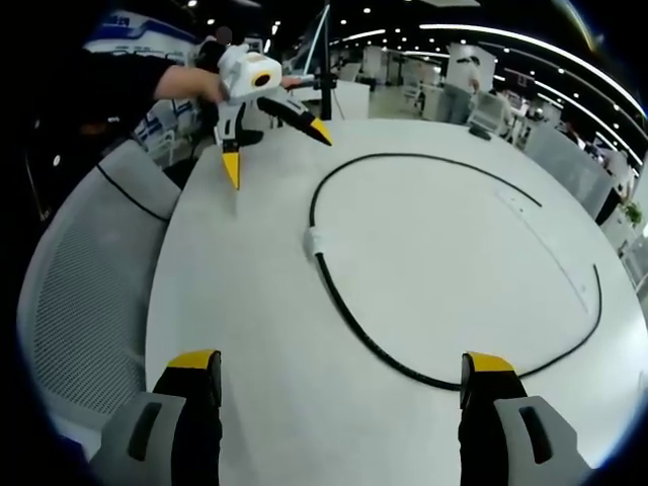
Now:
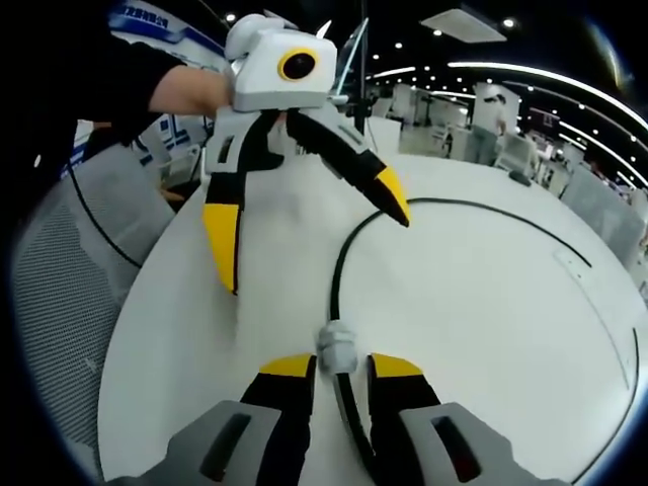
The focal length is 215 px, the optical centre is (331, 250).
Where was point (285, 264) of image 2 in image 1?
[279, 206]
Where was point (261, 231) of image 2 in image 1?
[258, 189]
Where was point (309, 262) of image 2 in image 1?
[295, 203]
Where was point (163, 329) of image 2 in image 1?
[200, 261]
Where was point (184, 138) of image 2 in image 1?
[156, 126]
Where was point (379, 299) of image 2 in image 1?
[342, 219]
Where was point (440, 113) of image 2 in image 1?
[413, 73]
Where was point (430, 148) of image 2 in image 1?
[402, 106]
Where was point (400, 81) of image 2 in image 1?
[370, 43]
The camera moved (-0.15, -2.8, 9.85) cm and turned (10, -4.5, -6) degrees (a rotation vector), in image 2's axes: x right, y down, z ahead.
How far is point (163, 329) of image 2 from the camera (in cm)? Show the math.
Match in image 1: (200, 261)
Lens distortion: too large to triangulate
Depth by eye ~ 12.6 cm
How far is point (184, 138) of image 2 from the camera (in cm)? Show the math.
Match in image 1: (156, 126)
Lens distortion: too large to triangulate
Depth by eye ~ 187.0 cm
